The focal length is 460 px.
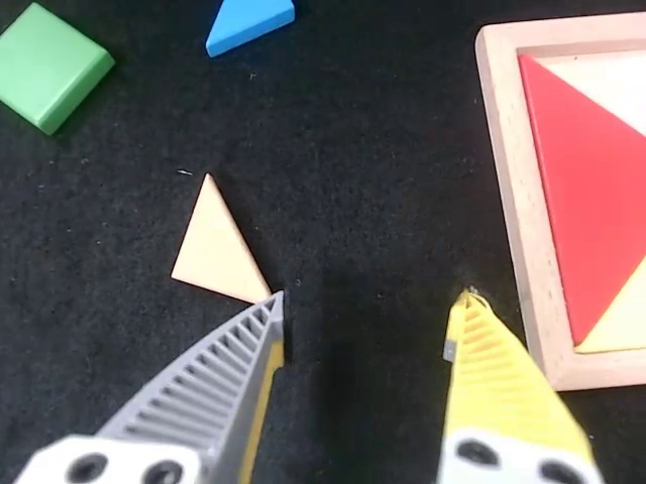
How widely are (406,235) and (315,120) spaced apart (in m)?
0.050

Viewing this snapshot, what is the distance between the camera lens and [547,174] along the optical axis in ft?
0.476

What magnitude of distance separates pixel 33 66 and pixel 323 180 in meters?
0.105

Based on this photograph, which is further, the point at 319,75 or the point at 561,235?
the point at 319,75

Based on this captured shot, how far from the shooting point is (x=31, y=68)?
155mm

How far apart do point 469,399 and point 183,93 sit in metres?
0.133

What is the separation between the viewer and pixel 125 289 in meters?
0.148

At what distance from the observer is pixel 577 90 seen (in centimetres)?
15.1

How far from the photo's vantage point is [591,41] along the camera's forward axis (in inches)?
6.10

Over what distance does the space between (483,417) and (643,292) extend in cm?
9.1

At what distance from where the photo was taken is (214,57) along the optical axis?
164 mm

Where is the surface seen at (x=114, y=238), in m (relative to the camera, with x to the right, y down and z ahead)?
(-0.065, 0.001, 0.151)

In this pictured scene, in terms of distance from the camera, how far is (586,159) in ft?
0.477

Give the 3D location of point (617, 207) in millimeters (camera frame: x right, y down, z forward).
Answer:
(94, -9, 142)

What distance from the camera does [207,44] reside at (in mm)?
160

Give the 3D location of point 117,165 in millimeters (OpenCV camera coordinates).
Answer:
(-66, -24, 157)

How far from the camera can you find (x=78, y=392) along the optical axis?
0.466 feet

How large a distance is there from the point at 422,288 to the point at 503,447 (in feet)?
0.242

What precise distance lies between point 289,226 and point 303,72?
0.056m
